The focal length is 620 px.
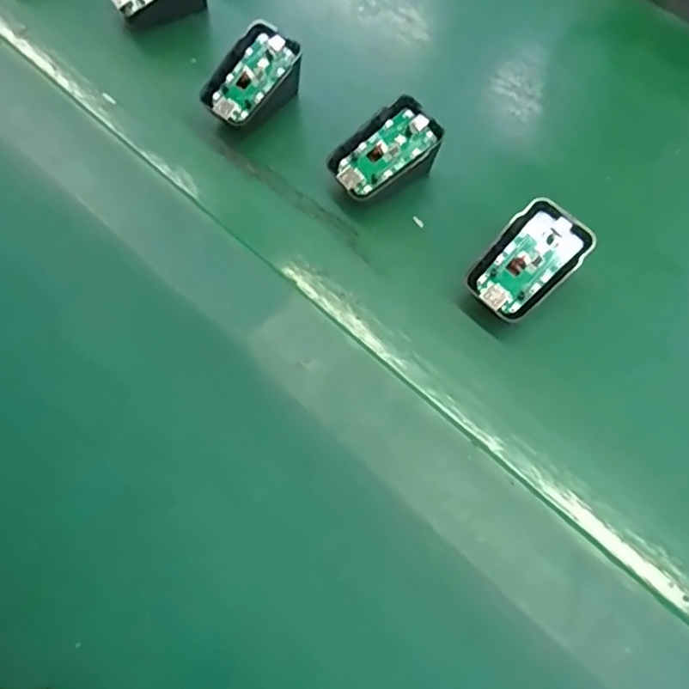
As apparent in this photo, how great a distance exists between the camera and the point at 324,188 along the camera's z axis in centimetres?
41.2

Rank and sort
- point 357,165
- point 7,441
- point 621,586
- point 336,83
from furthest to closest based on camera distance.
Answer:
point 336,83 → point 357,165 → point 7,441 → point 621,586

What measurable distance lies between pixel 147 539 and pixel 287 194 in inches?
8.96

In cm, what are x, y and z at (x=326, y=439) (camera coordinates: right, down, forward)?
(-1.0, 5.2, 33.7)

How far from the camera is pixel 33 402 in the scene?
36.0cm

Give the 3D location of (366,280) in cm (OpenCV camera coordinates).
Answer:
(1.4, -4.0, 38.6)

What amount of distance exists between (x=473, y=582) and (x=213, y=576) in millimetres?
132

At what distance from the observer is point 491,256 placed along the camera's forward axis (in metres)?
0.360

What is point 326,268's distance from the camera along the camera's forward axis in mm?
384

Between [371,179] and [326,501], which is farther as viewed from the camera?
[371,179]

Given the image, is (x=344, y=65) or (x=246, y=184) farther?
(x=344, y=65)

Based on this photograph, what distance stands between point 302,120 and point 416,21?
127 mm

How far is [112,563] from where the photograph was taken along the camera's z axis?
1.042 feet

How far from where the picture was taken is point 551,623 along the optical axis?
0.295m

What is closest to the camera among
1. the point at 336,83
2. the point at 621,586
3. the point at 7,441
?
the point at 621,586

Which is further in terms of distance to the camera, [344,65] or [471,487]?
[344,65]

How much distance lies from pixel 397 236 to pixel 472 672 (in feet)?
0.818

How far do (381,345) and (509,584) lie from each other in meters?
0.145

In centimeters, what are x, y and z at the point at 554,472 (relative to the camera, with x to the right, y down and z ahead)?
(11.4, 6.9, 33.3)

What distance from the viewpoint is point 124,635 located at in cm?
30.9

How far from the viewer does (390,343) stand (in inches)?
14.45

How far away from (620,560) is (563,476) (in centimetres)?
4.9

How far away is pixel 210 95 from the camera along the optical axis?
410mm
